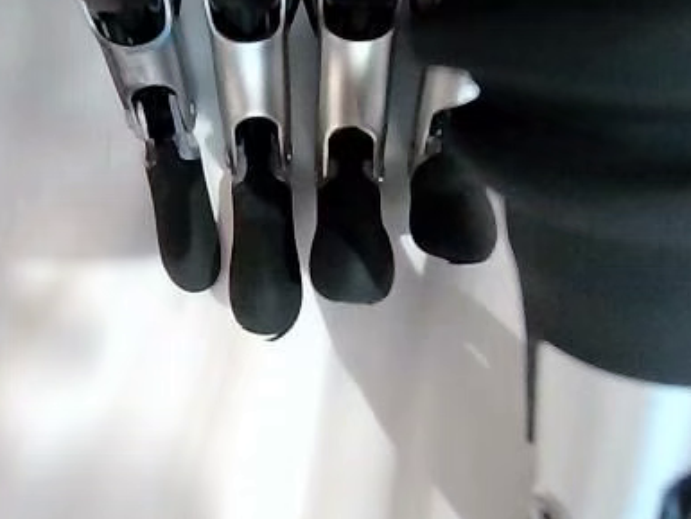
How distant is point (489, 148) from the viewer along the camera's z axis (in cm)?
6.8

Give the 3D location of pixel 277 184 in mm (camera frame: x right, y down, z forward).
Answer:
(-16, -17, 128)

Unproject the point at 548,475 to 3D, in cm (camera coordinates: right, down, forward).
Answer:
(3.5, 3.8, 10.3)

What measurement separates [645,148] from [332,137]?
7.6cm

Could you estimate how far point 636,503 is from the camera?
0.306 ft

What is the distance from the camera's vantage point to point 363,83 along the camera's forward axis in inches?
4.53

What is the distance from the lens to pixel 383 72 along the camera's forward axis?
0.370ft

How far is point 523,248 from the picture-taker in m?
0.08

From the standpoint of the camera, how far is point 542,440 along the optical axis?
0.10 metres

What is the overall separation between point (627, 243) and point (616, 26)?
2.4cm

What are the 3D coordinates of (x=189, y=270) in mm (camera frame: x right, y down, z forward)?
(-38, 3, 131)

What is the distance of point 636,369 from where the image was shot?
0.254 feet

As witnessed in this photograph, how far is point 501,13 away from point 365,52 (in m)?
0.06

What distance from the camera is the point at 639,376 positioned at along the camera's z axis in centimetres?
7.8

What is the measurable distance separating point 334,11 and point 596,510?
9.7cm

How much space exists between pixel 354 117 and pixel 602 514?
0.09 m

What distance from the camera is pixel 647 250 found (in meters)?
0.07

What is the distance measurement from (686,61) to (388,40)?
6.3 cm
